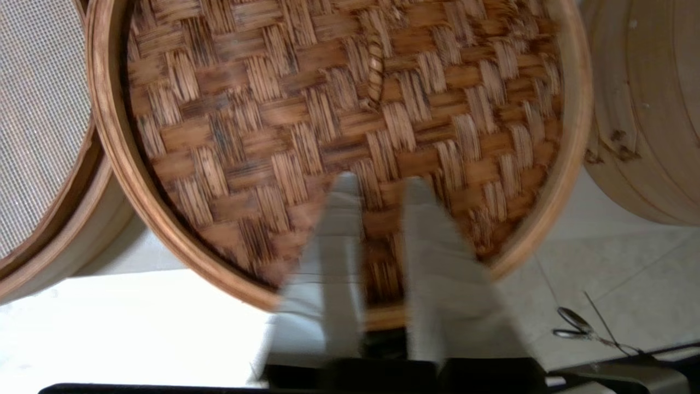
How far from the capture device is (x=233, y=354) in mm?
299

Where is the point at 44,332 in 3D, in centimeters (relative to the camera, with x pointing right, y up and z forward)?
(-23.1, -9.8, 26.7)

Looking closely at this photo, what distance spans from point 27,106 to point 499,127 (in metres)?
0.28

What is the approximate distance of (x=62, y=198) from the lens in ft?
0.65

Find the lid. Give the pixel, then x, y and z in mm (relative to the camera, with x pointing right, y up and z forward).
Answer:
(339,110), at (-6, 49, 189)

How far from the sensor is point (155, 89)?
181 mm

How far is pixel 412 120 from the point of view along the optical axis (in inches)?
7.71

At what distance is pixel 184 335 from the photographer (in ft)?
0.94

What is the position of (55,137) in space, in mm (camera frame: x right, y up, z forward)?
(-182, 40, 218)

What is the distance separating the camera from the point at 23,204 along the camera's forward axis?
211mm

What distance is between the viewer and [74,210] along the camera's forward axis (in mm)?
204

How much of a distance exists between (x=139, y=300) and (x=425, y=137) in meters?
0.25

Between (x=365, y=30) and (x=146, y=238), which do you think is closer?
(x=365, y=30)

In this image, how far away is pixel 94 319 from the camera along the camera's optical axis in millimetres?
271

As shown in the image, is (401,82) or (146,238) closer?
(401,82)

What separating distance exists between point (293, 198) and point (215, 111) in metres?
0.06

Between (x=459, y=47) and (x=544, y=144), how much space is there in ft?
0.26
